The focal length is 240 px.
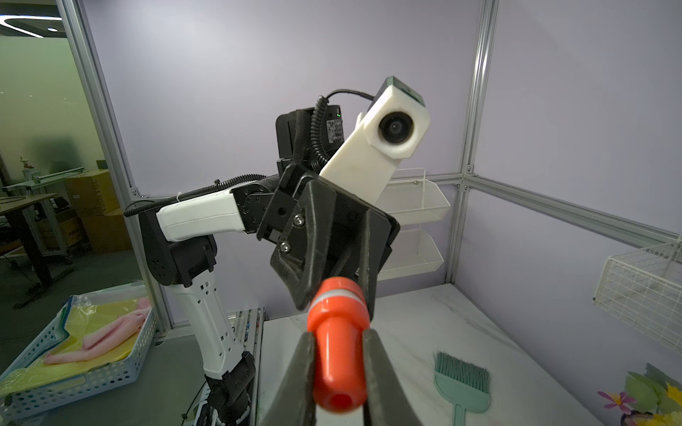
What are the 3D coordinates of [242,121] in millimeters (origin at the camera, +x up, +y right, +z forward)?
(216, -254, 647)

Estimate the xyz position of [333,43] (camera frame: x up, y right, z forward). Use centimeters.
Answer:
(40.6, -0.9, 63.6)

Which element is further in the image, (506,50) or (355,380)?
(506,50)

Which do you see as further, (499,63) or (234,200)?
(499,63)

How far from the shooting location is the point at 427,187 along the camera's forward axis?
0.77m

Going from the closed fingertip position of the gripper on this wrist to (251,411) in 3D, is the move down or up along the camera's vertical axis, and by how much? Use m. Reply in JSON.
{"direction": "down", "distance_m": 0.378}

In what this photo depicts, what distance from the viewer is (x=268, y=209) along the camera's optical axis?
18.6 centimetres

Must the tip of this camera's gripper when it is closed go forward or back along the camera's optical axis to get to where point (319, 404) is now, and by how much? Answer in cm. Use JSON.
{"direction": "back", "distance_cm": 2.2}

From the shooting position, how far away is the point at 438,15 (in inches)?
26.32

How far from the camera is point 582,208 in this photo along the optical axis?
0.51 meters

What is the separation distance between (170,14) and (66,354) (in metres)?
0.84

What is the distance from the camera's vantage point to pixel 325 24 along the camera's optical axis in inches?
24.36

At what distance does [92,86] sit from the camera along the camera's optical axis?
0.53m

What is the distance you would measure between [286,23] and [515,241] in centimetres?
82.8

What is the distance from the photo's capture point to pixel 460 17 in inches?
26.91

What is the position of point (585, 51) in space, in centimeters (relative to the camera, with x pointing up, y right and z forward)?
(29.6, 50.6, 48.5)

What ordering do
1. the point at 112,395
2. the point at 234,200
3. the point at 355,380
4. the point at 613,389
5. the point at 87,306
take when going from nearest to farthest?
the point at 355,380 → the point at 234,200 → the point at 613,389 → the point at 112,395 → the point at 87,306

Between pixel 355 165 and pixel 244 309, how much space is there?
2.692 feet

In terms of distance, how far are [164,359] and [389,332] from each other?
644 mm

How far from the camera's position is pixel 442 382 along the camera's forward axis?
0.58 meters

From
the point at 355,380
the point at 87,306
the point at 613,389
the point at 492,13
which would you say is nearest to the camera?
the point at 355,380

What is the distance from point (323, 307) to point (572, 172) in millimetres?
694

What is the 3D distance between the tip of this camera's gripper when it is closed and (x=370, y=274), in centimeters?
3.8

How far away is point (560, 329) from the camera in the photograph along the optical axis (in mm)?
586

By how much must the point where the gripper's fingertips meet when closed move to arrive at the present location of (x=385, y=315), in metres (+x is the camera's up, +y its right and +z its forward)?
(-0.281, 0.163, 0.697)

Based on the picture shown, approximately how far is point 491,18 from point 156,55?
88.7 cm

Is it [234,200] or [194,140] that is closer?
[234,200]
